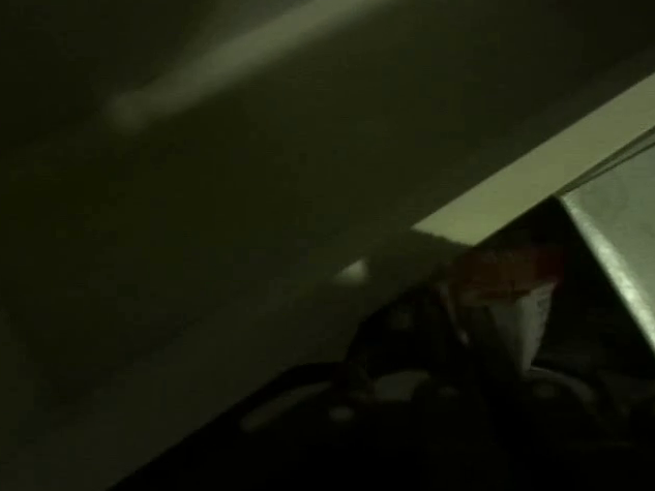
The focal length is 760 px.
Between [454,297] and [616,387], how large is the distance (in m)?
0.128

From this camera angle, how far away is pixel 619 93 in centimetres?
21.0

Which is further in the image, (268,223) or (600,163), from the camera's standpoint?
(268,223)

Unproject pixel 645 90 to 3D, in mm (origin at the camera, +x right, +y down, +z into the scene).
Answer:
(88, -43, 212)

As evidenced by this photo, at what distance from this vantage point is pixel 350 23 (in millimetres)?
621

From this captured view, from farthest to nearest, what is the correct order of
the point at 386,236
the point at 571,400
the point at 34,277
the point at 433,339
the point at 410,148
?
the point at 410,148 → the point at 34,277 → the point at 386,236 → the point at 433,339 → the point at 571,400

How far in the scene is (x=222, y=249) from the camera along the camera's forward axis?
564 millimetres

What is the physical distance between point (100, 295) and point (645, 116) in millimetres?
415

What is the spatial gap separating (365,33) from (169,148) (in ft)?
0.619

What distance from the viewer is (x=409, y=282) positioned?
0.185 meters

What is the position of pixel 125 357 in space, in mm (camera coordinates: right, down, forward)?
(-142, 79, 532)

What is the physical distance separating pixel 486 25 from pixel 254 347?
546mm

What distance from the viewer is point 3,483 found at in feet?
0.515

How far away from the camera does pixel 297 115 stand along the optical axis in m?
0.596

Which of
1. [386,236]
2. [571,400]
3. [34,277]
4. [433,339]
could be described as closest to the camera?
[571,400]

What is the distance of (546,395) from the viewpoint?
0.414ft

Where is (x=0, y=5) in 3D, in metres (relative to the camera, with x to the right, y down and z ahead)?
(-0.149, -0.109, 0.346)

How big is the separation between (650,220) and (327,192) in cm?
37.6

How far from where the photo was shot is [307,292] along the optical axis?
17.7 cm

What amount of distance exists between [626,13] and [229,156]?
0.386 meters

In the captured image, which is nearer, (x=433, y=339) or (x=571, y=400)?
(x=571, y=400)

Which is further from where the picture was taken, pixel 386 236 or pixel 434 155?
pixel 434 155

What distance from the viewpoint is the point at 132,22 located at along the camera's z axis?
17.81 inches
